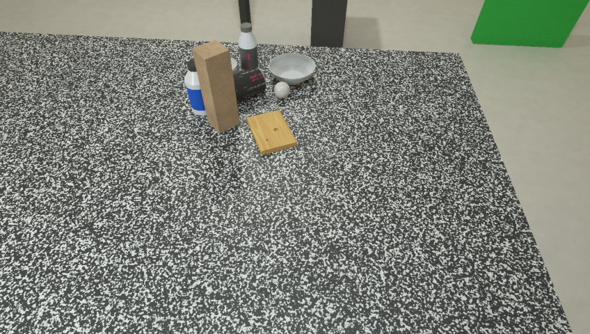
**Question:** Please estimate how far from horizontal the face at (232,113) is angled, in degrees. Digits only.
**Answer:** 90

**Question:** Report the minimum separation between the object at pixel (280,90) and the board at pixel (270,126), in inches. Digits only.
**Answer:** 2.0

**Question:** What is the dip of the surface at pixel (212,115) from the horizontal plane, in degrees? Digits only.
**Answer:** 89

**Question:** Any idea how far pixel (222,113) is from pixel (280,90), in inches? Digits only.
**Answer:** 7.0

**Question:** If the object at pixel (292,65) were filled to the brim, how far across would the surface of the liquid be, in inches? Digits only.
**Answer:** 4.9

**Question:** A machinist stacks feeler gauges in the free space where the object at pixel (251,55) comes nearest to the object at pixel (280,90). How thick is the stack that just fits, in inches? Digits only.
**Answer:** 4.4

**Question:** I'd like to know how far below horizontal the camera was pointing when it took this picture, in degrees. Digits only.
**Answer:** 48

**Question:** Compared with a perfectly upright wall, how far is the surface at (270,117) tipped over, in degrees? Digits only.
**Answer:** 90

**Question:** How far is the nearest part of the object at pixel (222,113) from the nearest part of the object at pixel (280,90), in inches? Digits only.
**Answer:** 5.1

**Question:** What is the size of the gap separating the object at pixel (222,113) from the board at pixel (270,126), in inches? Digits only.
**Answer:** 0.7

